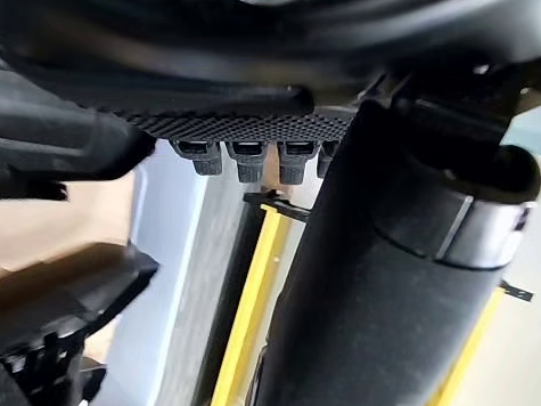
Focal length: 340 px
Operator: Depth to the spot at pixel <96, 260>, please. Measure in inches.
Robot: Roughly 16.2 in from the viewpoint.
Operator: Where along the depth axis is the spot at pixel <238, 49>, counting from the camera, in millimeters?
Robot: Close to 51 mm.
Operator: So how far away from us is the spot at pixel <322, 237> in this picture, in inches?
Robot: 2.6 in from the camera.
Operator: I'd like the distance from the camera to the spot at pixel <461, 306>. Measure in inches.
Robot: 2.4 in, roughly.
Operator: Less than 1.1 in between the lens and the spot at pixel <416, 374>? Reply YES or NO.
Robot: NO
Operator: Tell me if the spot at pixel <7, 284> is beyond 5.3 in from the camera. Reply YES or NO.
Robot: YES
